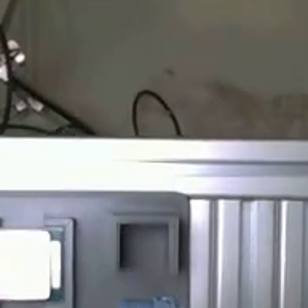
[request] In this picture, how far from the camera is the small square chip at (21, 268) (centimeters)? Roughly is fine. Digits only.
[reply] 37
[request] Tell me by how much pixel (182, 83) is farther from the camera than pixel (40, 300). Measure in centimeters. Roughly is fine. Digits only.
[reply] 88
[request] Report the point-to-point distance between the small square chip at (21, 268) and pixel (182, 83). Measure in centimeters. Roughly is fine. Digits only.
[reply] 93
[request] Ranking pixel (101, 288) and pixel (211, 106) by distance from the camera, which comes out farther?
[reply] pixel (211, 106)
